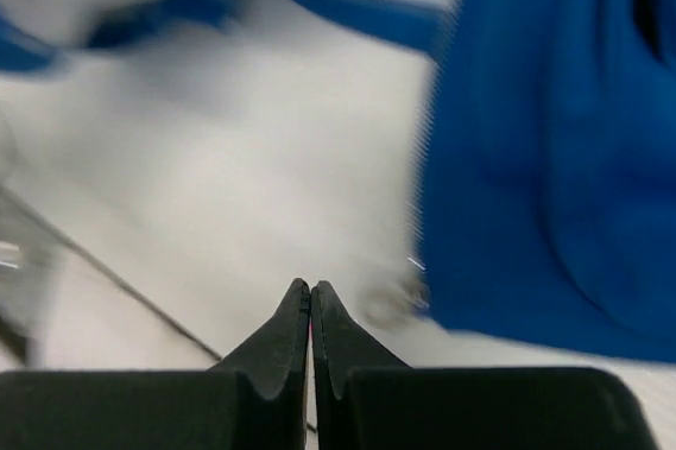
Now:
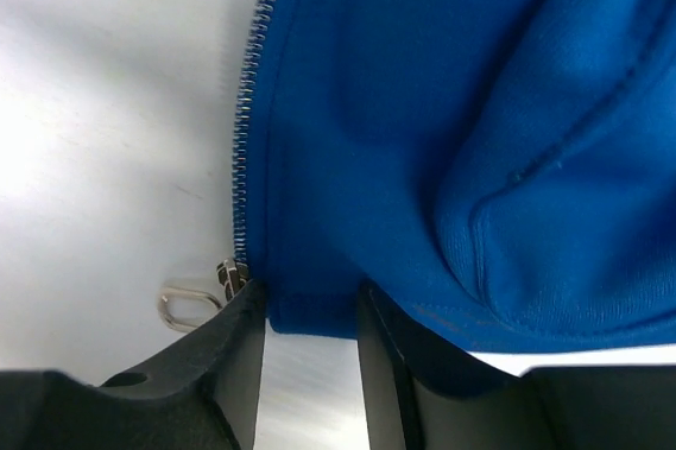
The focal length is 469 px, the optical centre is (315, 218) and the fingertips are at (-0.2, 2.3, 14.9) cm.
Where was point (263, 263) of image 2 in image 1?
[432, 279]
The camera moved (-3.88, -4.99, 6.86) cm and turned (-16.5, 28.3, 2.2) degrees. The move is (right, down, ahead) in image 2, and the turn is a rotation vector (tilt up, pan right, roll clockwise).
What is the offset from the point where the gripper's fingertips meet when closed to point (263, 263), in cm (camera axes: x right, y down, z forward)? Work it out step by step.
Same point in image 1: (432, 279)
Lens distortion: small
With the camera's turn undone = (432, 279) rotated by (16.5, -28.3, -2.2) degrees = (193, 140)
Parallax in y = 140 - 263 = -123 px
Pixels from centre = 140 - 218 = -78 px
Depth = (focal length · move down - pixels from centre · move ahead) / parallax = (469 · (-4.99) - (-78) · 6.86) / (-123) = (-2340.31 - (-535.08)) / (-123) = -1805.23 / (-123) = 14.7 cm
Right of the camera = (x - centre x) · depth / focal length = (263 - 315) · 14.7 / 469 = -1.6 cm
Down from the camera = (y - centre y) · depth / focal length = (263 - 218) · 14.7 / 469 = 1.4 cm
Offset = (right, down, depth) - fingertips = (-1.6, 1.4, 14.7) - (-0.2, 2.3, 14.9) = (-1.4, -0.9, -0.2) cm
Between the fingers? maybe
